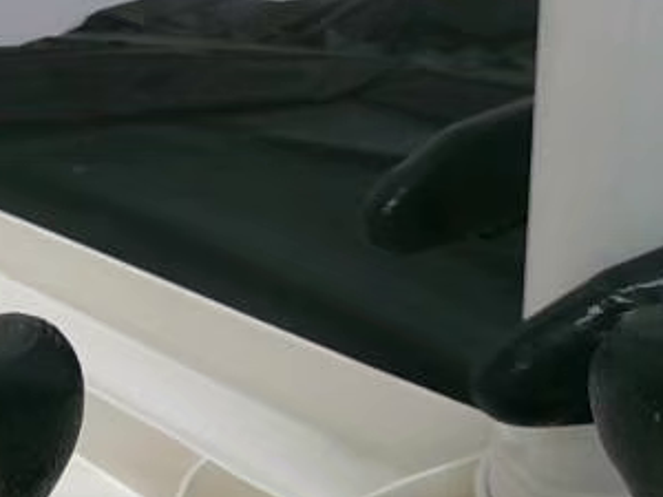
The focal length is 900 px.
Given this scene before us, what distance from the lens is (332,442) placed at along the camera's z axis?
246mm

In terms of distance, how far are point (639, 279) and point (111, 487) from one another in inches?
6.01

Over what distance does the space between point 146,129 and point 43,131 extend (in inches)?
2.18

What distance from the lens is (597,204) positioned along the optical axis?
0.155 metres

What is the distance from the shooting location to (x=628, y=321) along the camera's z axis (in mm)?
98

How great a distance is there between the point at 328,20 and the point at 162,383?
0.348 metres

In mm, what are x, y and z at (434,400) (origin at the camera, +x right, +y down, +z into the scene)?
(25, 37, 221)

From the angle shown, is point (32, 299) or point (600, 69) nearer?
point (600, 69)

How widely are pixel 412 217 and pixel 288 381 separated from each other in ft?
0.203

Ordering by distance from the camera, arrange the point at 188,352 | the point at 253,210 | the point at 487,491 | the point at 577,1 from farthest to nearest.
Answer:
the point at 253,210 > the point at 188,352 > the point at 487,491 > the point at 577,1

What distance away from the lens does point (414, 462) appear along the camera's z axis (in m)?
0.231

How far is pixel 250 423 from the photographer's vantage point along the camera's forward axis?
0.256m

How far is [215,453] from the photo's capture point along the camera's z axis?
245 mm

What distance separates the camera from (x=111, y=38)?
57.9cm

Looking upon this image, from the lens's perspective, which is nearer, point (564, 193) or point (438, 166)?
point (564, 193)

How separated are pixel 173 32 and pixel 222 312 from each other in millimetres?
374

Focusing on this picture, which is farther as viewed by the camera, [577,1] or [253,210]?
[253,210]

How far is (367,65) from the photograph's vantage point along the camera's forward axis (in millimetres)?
497

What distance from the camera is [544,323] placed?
156 mm

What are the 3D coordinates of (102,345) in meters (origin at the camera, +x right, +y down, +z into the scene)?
(-0.075, 0.032, 0.291)

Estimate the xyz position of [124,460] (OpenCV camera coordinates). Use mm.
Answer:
(-56, 57, 237)

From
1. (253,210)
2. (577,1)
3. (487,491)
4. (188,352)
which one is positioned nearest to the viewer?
(577,1)
